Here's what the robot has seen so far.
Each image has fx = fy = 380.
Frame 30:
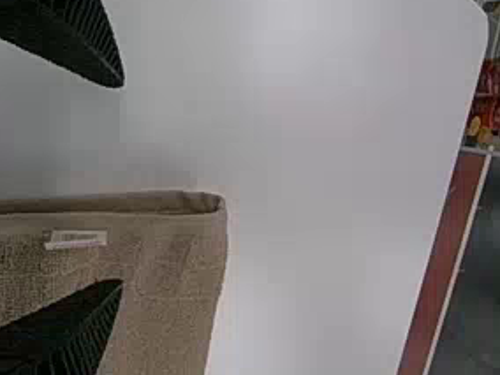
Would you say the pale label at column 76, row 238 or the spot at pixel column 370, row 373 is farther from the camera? the spot at pixel column 370, row 373
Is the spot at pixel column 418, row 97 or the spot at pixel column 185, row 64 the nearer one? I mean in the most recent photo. the spot at pixel column 185, row 64
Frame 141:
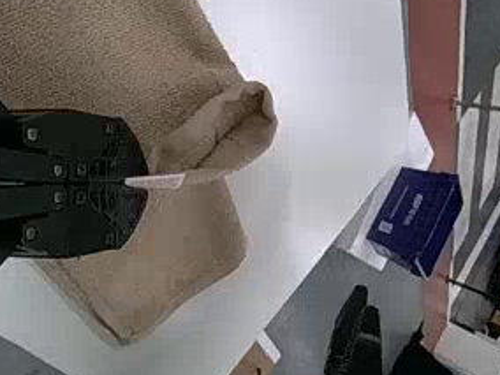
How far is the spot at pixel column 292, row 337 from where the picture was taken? 257.5 cm
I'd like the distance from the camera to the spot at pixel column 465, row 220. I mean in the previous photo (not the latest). 288.8 cm
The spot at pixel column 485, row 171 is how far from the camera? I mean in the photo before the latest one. 284.5 cm
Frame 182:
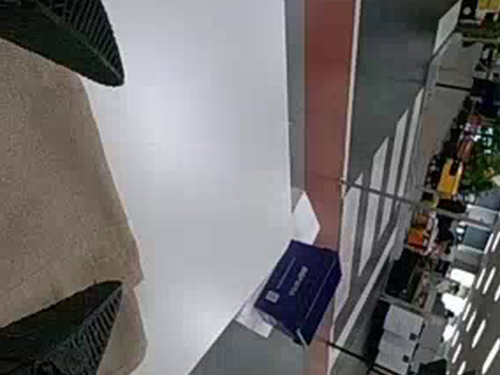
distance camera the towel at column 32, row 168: 30.9 cm
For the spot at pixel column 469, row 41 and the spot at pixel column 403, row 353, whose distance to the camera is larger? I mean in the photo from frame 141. the spot at pixel column 403, row 353
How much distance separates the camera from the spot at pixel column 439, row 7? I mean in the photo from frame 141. 270.9 cm
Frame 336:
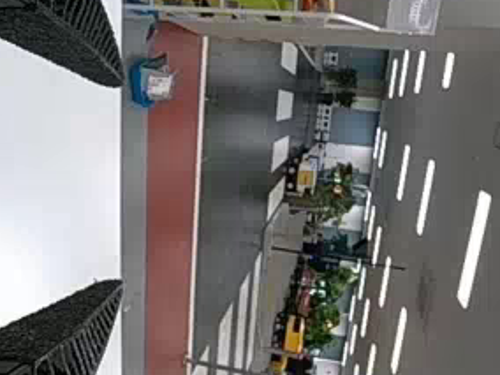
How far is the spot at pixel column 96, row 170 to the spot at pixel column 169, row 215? 271.7 cm
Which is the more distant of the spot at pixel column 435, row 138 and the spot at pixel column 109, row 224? the spot at pixel column 435, row 138
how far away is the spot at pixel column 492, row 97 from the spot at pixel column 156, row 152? 363.9 cm
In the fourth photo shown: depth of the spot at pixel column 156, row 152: 297.3 cm
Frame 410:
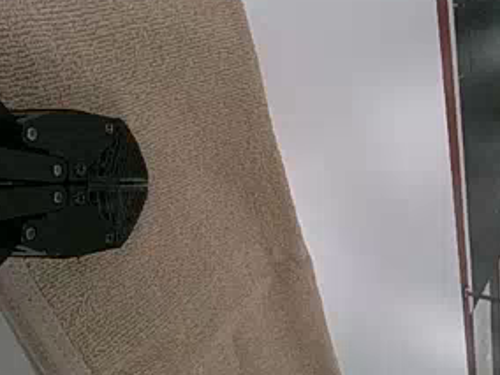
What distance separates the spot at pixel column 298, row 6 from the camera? 31.0 cm
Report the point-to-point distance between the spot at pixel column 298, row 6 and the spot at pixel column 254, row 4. 5.1 cm
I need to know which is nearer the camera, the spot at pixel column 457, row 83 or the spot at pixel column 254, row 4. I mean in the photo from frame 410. the spot at pixel column 254, row 4
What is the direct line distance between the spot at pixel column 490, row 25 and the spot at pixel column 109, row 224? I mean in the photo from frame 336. 201.4 cm
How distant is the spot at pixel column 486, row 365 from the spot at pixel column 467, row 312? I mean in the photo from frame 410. 110.2 cm
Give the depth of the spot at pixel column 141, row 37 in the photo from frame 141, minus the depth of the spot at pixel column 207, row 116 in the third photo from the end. -22.0 cm
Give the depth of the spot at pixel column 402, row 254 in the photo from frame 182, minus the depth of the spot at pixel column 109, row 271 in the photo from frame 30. 870.3 cm
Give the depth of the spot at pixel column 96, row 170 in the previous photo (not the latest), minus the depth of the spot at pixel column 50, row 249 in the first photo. 32.2 cm
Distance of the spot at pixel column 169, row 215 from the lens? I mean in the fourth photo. 321.2 cm
